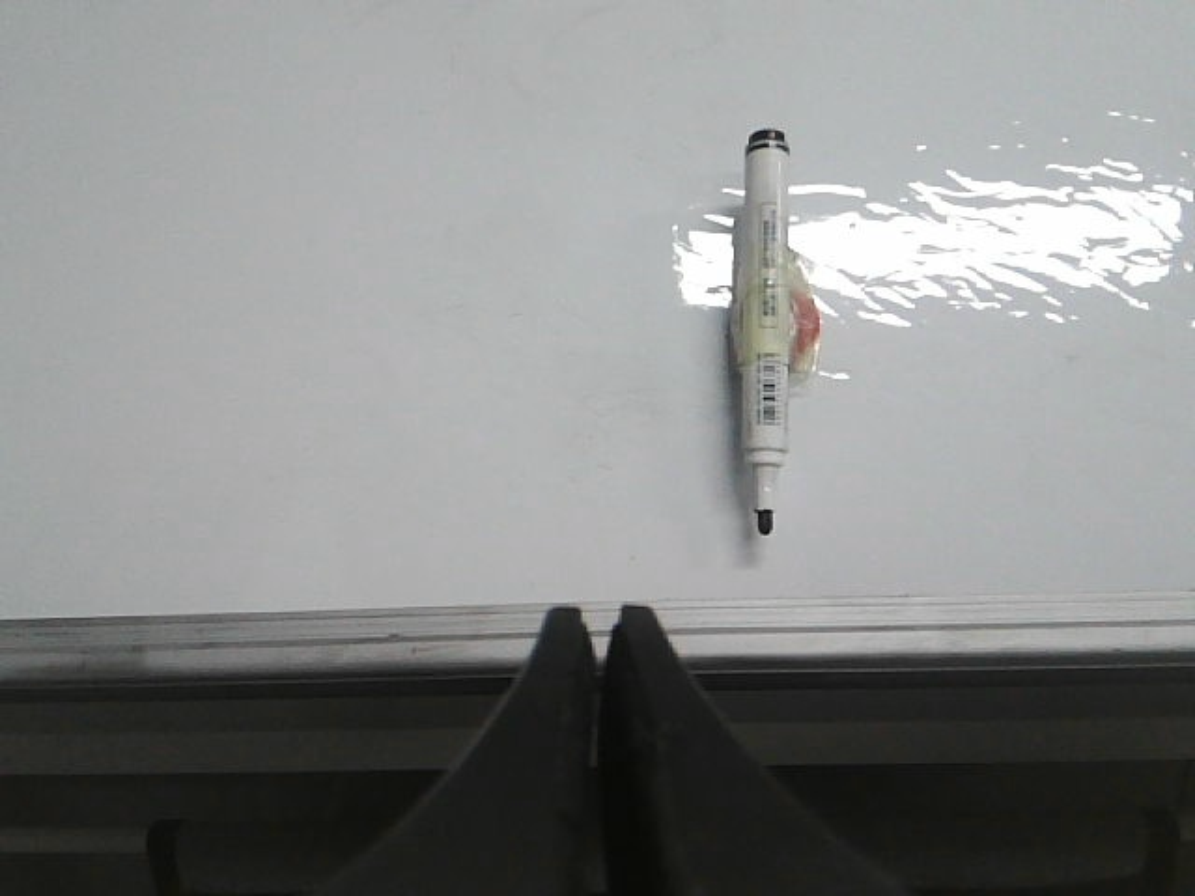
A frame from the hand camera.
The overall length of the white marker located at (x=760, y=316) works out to 134 mm.
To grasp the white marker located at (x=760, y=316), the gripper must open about 20 mm.
